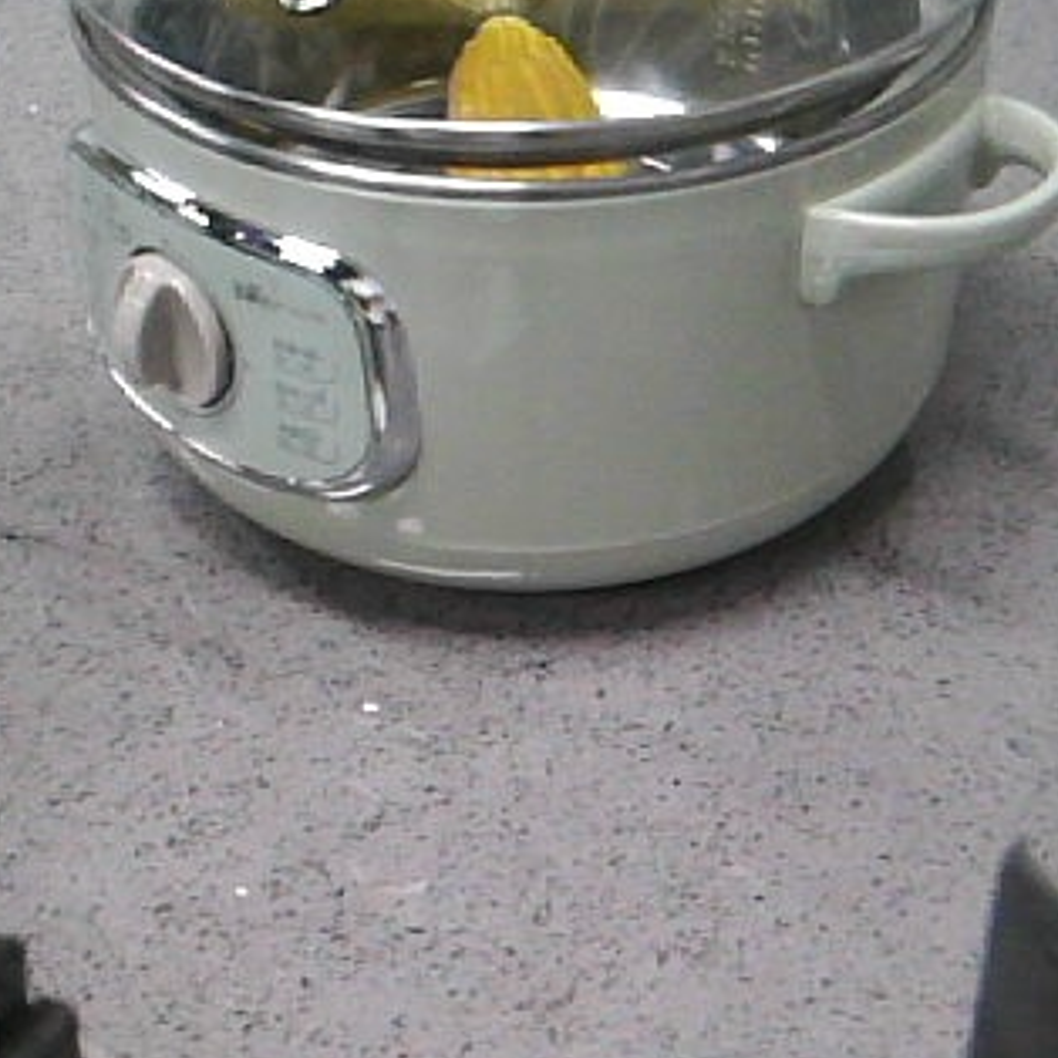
From this photo, how wide is the round knob at (166,325)? roughly 28 millimetres
Which is at less depth: the pot handle at (847,240) or the lid at (571,5)? the pot handle
